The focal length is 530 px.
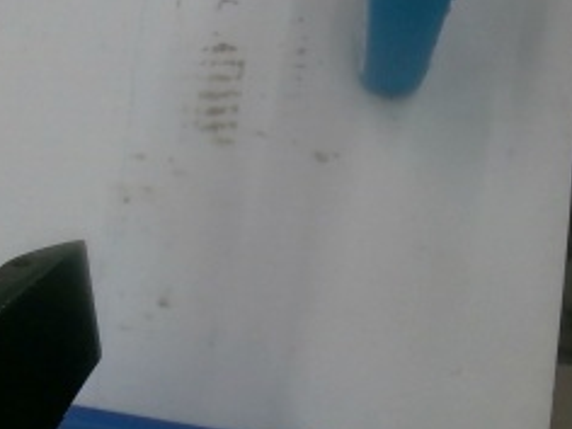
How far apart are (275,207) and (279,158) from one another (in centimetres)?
3.3

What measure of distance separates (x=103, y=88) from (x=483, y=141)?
0.866ft

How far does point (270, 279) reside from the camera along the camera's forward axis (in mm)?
348

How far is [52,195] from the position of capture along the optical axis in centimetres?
37.2

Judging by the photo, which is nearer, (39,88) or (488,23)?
(488,23)

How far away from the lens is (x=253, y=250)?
1.155ft

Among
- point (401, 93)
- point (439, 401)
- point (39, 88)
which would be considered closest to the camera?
point (439, 401)

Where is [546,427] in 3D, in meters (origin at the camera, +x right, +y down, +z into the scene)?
(0.162, 0.133, 0.319)

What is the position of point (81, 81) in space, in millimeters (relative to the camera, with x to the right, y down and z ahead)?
(-146, -95, 380)

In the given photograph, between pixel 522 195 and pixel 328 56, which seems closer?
pixel 522 195

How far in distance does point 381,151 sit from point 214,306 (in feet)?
0.498

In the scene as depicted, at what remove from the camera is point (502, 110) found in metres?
0.348

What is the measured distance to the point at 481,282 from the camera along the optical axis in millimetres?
335

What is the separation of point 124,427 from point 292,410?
0.105m

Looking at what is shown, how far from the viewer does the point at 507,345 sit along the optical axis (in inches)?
12.91

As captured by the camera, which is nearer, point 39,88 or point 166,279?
point 166,279

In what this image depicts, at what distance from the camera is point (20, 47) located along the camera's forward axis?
389mm

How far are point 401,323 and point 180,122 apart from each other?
0.202 metres

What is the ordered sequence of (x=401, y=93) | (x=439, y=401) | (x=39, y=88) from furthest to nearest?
1. (x=39, y=88)
2. (x=401, y=93)
3. (x=439, y=401)

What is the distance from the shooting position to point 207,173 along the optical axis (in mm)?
362

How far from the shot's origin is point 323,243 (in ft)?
1.142

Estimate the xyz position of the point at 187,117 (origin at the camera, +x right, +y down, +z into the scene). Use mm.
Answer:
(-68, -67, 369)

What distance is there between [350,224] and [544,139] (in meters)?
0.137
